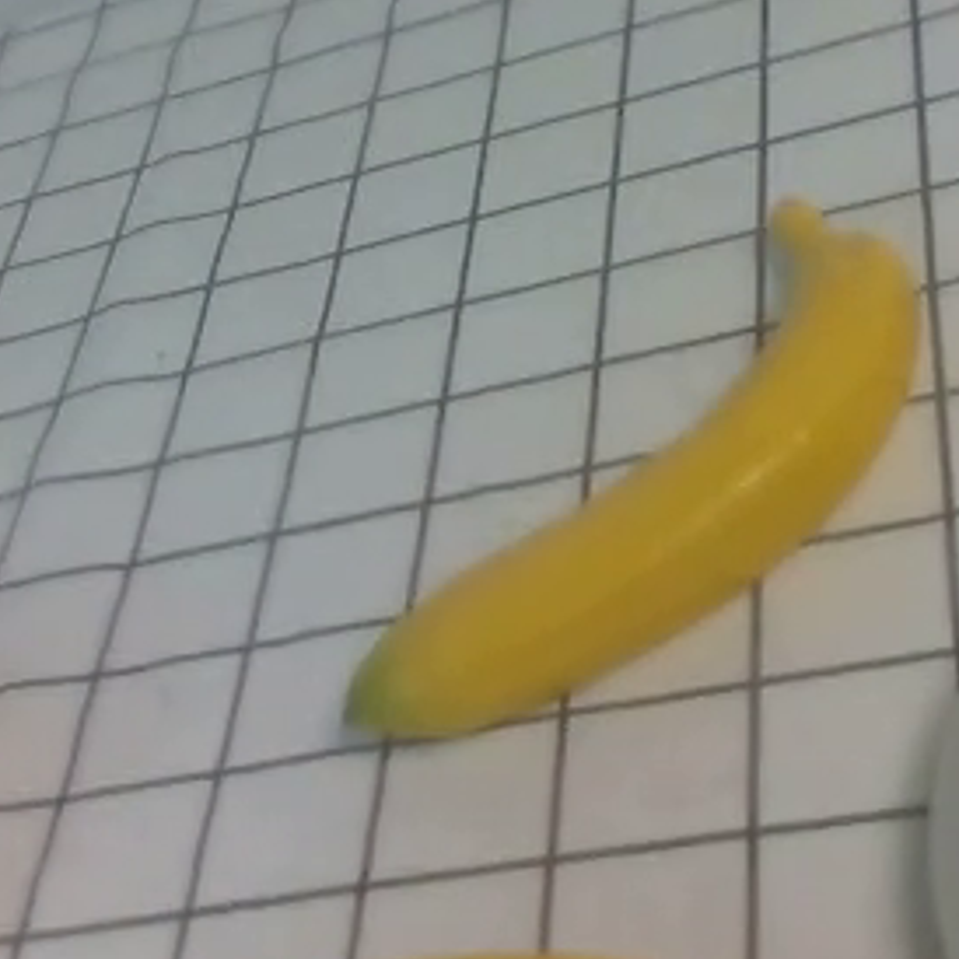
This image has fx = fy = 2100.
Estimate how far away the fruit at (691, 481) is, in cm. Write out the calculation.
Real size ≈ 15.8 cm
Edge pixels: (462, 730), (897, 259)
Apparent size = sqrt((897 - 462)^2 + (730 - 259)^2) = 641 px
Distance from the camera = focal length * real size / apparent size = 2100 * 15.8 / 641 = 51.8 cm
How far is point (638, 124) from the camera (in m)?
0.654
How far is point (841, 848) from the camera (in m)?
0.447
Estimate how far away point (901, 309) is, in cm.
51.9
